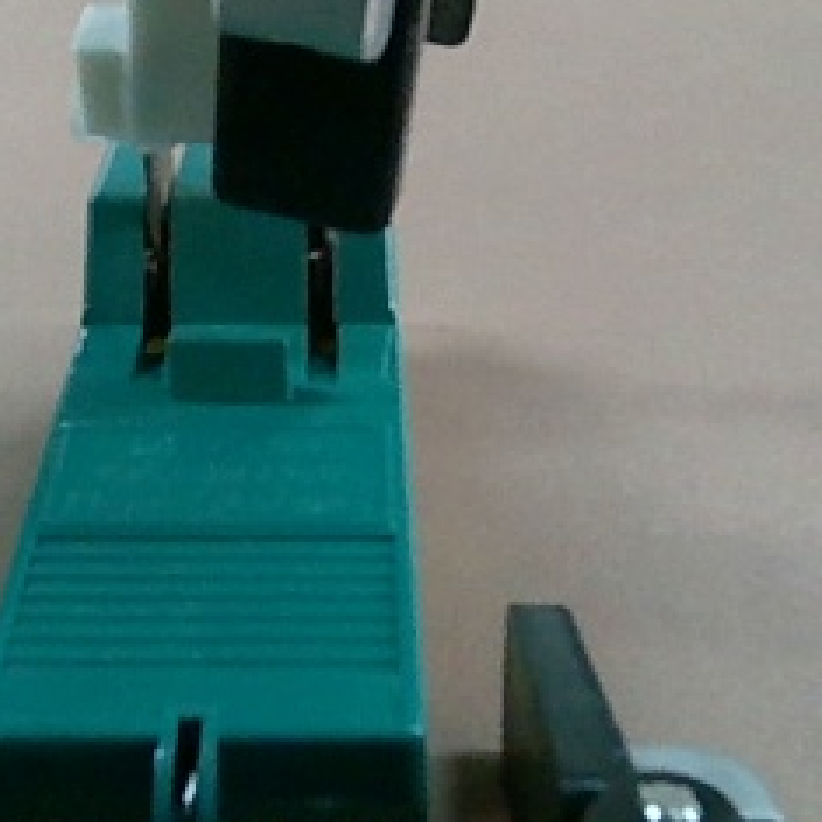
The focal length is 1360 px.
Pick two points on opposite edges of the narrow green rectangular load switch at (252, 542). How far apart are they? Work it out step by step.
True size ≈ 4.2 cm
Edge pixels: (22, 542), (411, 542)
Size in pixels = 411 - 22 = 389 px
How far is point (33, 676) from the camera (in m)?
0.130
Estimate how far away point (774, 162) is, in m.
0.305
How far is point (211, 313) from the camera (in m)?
0.179
